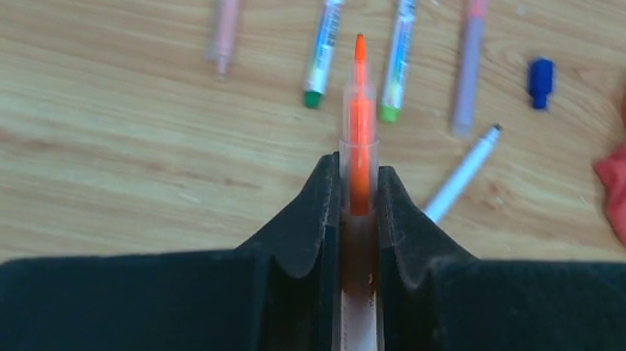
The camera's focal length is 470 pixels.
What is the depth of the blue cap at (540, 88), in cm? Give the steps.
Physical span ≈ 3.3 cm
Edge pixels: (539, 109), (542, 59)
Apparent span = √((542 - 539)² + (109 - 59)²) = 50 px
Distance from the camera = focal length × physical span / apparent span = 470 × 3.3 / 50 = 31.0 cm
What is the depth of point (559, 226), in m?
0.283
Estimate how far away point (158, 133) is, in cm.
24.4
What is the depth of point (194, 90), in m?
0.255
